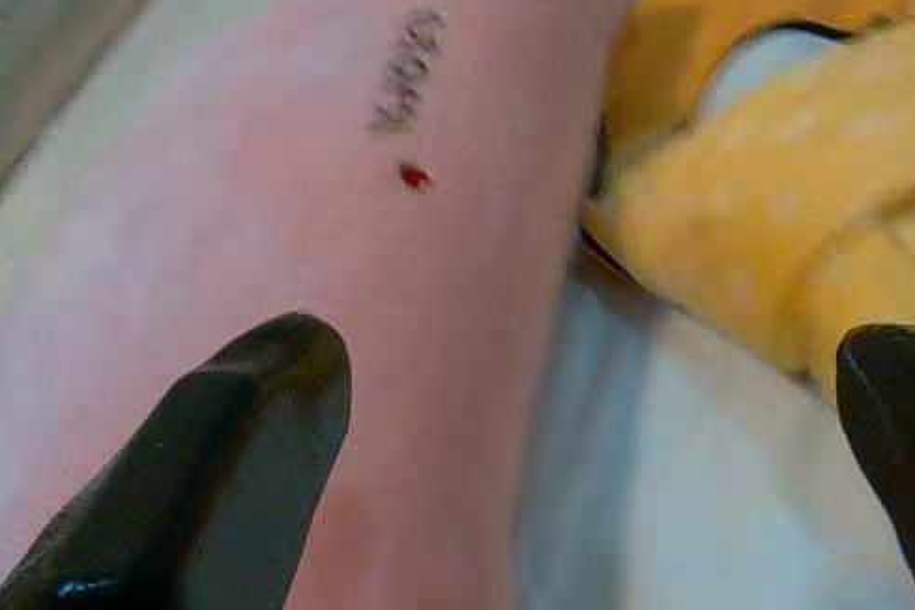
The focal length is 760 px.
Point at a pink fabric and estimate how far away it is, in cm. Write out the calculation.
Position in the image: (251, 201)
Edges: (48, 251), (541, 358)
Apparent span = √((541 − 48)² + (358 − 251)²) = 504 px
Physical span ≈ 15.9 cm
Depth = focal length × physical span / apparent span = 760 × 15.9 / 504 = 24.0 cm
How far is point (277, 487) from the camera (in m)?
0.079
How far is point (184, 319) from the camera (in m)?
0.208
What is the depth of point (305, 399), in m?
0.088
